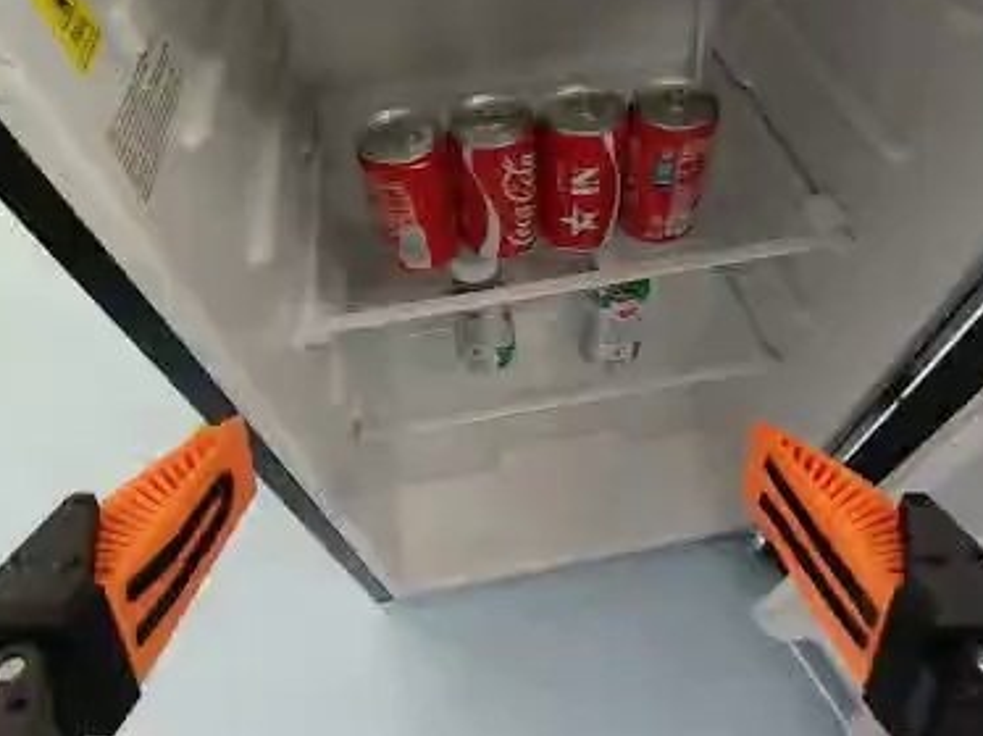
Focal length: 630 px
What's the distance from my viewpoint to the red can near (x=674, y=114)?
It's about 38.7 centimeters away.

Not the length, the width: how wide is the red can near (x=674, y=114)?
4.8 centimeters wide.

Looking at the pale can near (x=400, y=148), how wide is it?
About 5.3 centimeters.

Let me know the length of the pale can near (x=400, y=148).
It comes to about 11.0 centimeters.

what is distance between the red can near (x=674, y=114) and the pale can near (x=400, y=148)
Just about 17.0 centimeters.

